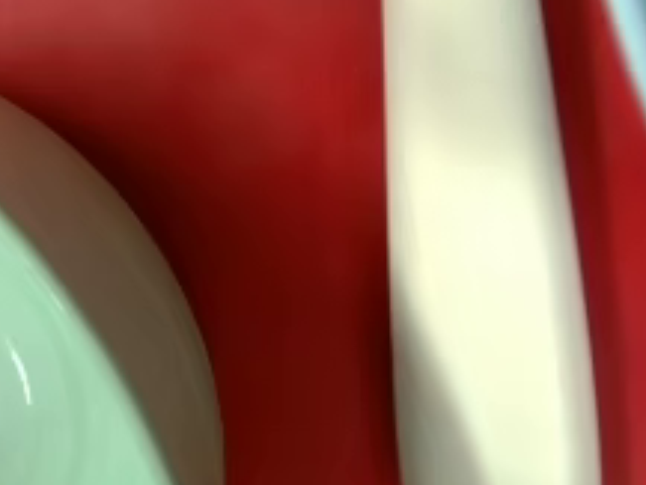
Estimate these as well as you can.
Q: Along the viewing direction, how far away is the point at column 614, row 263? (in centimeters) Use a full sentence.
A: From the viewpoint of this photo, the point at column 614, row 263 is 11.0 cm away.
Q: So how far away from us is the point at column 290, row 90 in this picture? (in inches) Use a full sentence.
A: Relative to the camera, the point at column 290, row 90 sits at a depth of 4.4 in.
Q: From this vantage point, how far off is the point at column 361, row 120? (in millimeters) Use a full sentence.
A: The range from the camera to the point at column 361, row 120 is 112 mm.
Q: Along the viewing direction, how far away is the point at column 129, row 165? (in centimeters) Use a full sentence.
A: In this image, the depth of the point at column 129, row 165 is roughly 11.9 cm.
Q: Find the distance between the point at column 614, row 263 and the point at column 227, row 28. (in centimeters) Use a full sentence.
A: As the crow flies, the point at column 614, row 263 to the point at column 227, row 28 is 5.1 cm.
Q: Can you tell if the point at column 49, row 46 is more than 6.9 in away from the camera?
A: no
